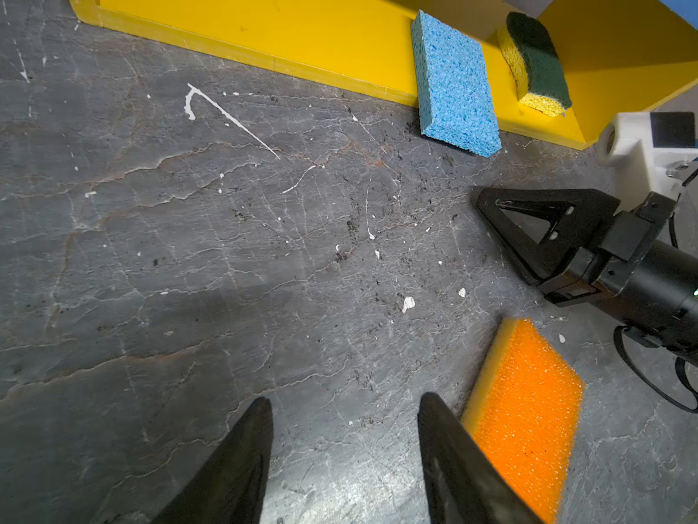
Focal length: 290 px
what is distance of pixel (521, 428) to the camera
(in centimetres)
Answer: 19.1 cm
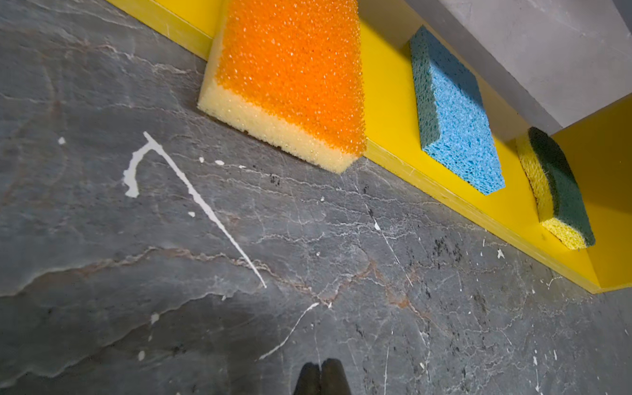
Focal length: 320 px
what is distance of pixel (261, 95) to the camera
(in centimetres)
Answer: 11.9 cm
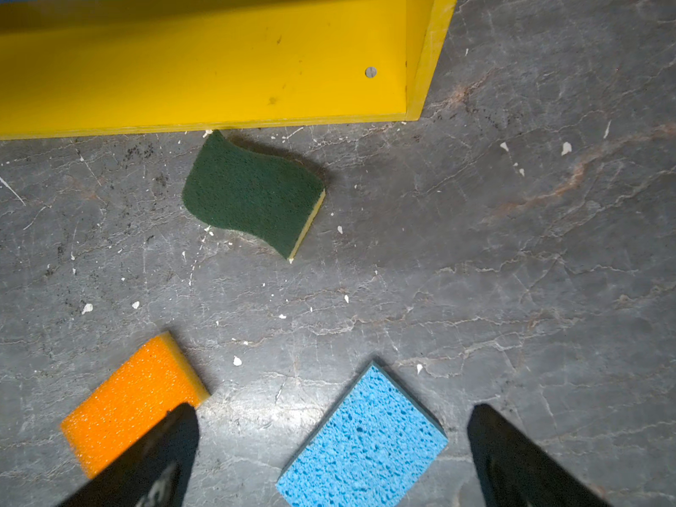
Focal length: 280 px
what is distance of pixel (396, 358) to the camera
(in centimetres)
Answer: 23.7 cm
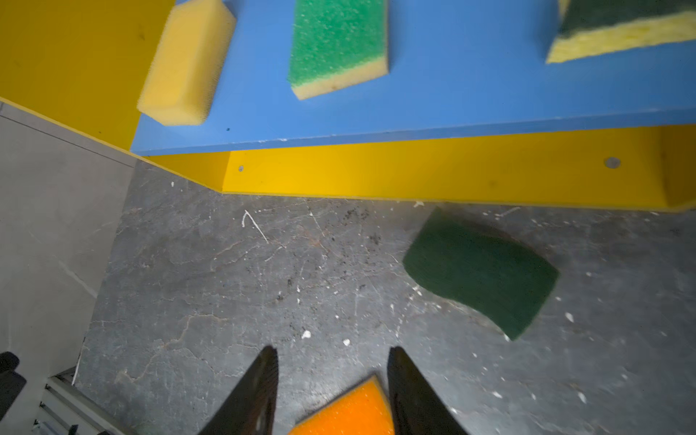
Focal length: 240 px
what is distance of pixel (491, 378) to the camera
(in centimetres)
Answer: 22.0 cm
